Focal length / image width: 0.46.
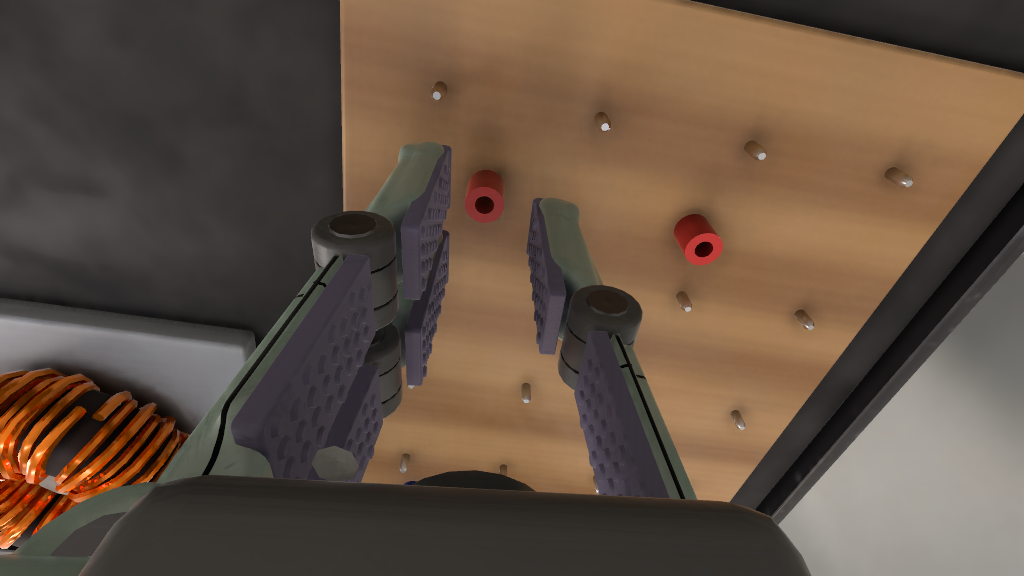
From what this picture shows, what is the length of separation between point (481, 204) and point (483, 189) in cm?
1.0

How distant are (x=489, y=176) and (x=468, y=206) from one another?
1.3cm

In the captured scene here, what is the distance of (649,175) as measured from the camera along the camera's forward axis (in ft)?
0.54

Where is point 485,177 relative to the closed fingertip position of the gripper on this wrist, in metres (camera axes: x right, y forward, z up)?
(-0.002, 0.025, 0.026)

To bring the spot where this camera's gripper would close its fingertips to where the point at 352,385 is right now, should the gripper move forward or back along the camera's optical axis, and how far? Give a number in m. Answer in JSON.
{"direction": "back", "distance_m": 0.038}

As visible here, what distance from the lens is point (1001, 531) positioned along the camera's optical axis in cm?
38.2

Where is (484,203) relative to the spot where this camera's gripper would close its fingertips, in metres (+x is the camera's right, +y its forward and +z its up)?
(-0.003, 0.031, 0.018)

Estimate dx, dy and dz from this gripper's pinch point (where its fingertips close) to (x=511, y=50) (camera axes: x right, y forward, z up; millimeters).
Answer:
(6, 10, 59)

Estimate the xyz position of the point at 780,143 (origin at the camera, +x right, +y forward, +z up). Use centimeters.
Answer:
(8.6, 15.8, 4.6)

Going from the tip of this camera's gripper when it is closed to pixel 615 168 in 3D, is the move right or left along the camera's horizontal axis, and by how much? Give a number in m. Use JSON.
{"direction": "right", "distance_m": 0.041}

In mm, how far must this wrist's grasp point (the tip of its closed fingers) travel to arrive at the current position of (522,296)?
63

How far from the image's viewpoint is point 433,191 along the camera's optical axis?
11.0 centimetres

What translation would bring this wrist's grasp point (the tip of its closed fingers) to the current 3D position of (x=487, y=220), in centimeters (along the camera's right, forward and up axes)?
(-0.1, 2.6, 1.2)

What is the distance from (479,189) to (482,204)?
1.0cm

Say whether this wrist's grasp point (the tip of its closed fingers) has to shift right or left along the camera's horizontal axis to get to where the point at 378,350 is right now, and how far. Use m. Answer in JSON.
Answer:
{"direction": "left", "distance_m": 0.021}

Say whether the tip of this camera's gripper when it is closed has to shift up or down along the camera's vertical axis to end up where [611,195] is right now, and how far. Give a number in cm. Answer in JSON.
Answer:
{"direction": "up", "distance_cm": 2.2}

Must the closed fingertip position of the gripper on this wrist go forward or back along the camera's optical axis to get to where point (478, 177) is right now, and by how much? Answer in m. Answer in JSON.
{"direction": "forward", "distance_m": 0.026}

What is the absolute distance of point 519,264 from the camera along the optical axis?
0.604ft

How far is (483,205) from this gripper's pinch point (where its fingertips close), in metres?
0.03

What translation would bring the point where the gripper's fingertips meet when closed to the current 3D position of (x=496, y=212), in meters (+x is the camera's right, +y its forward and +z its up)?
(0.002, 0.024, 0.014)
